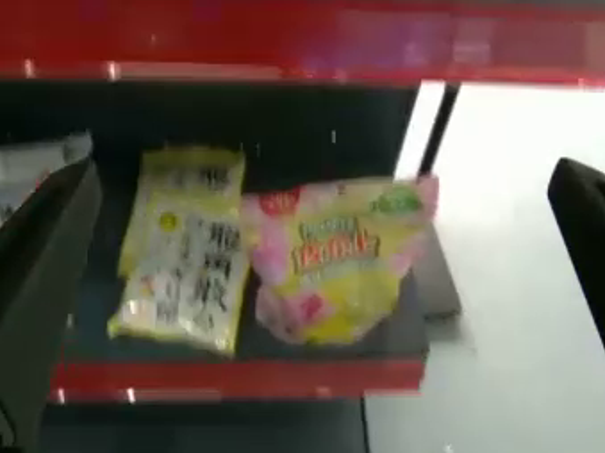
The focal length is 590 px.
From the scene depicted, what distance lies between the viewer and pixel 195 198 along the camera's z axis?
2.313 feet

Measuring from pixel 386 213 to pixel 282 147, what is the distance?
0.298 metres

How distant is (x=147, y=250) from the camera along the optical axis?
0.652 meters

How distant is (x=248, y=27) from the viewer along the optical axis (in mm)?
276

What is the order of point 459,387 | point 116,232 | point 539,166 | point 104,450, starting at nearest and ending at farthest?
point 116,232
point 104,450
point 459,387
point 539,166

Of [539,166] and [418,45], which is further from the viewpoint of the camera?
[539,166]

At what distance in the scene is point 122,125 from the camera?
0.737 m

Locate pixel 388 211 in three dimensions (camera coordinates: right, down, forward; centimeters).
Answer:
(7.5, -1.3, 52.0)

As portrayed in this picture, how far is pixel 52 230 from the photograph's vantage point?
10.1 centimetres

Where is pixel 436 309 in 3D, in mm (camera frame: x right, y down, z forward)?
(285, 176, 1272)

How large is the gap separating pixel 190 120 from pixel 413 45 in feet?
1.610

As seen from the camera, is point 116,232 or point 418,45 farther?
point 116,232

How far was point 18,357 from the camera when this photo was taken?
0.289 feet

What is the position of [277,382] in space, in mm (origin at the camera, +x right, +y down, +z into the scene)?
(-27, 167, 635)

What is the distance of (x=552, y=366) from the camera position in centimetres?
124.3

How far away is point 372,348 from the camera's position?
2.087 ft

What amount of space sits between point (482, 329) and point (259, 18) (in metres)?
1.119

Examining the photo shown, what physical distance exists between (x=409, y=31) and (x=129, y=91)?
0.492 meters

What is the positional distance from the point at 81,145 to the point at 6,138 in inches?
4.00

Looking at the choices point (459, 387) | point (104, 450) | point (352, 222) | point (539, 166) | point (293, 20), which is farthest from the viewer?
point (539, 166)

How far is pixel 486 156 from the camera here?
1540mm

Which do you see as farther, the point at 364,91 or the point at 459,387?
the point at 459,387

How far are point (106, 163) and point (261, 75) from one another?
52.0 centimetres
